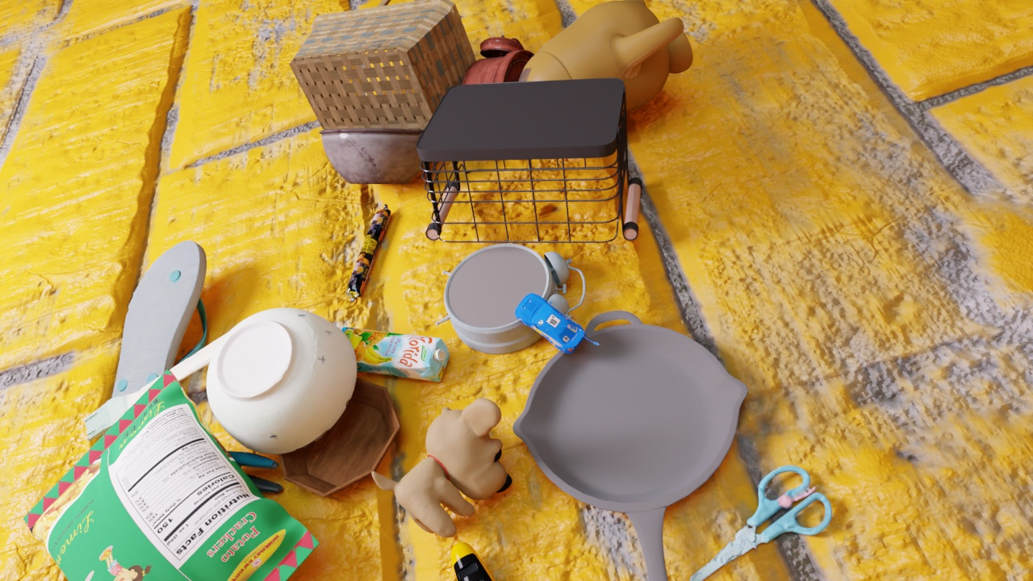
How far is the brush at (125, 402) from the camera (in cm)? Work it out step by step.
Opposite edges: (85, 429), (225, 338)
Actual size across the view: about 18.4 cm
Apparent size = sqrt((225 - 85)^2 + (429 - 338)^2) = 167 px
Focal length: about 740 px
Distance from the camera = focal length * actual size / apparent size = 740 * 18.4 / 167 = 81.5 cm
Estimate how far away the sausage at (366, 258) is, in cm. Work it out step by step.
Opposite edges: (386, 205), (350, 300)
Actual size across the view: about 12.6 cm
Apparent size = sqrt((386 - 350)^2 + (300 - 205)^2) = 102 px
Distance from the camera = focal length * actual size / apparent size = 740 * 12.6 / 102 = 91.4 cm
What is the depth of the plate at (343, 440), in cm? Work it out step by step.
Opposite edges: (292, 483), (387, 389)
Actual size across the view: about 13.6 cm
Apparent size = sqrt((387 - 292)^2 + (483 - 389)^2) = 134 px
Distance from the camera = focal length * actual size / apparent size = 740 * 13.6 / 134 = 75.1 cm
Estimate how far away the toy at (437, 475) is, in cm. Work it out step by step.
Opposite edges: (397, 502), (500, 411)
Actual size across the view: about 12.5 cm
Apparent size = sqrt((500 - 397)^2 + (502 - 411)^2) = 137 px
Distance from the camera = focal length * actual size / apparent size = 740 * 12.5 / 137 = 67.5 cm
